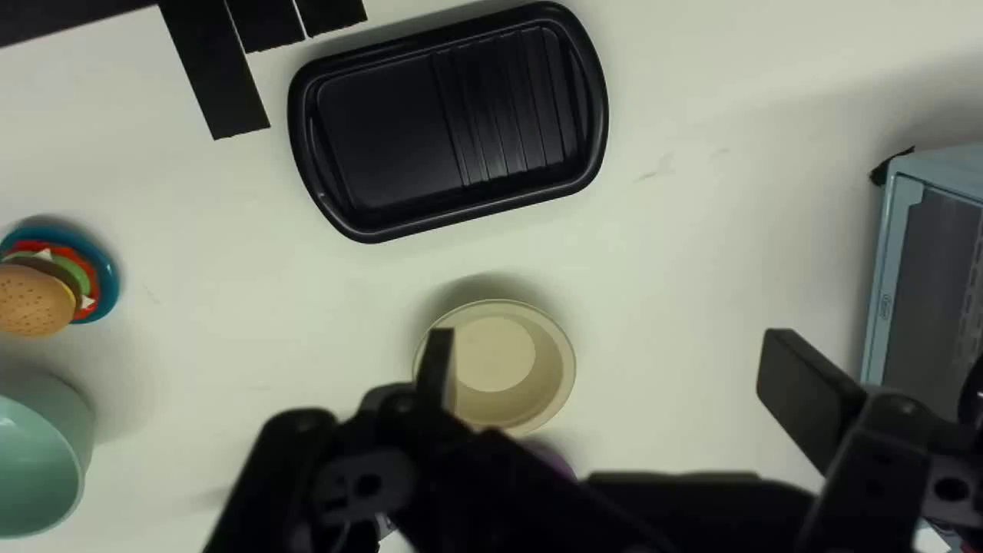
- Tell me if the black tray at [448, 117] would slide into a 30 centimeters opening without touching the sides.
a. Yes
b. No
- a. Yes
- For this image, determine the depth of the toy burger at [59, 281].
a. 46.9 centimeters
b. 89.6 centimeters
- a. 46.9 centimeters
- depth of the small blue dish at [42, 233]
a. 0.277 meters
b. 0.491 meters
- b. 0.491 meters
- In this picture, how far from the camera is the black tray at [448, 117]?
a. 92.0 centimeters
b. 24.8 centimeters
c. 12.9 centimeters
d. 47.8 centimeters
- d. 47.8 centimeters
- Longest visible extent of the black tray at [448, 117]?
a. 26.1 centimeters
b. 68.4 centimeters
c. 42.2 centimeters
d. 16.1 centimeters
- a. 26.1 centimeters
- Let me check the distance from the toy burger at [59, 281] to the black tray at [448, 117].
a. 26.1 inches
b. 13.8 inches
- b. 13.8 inches
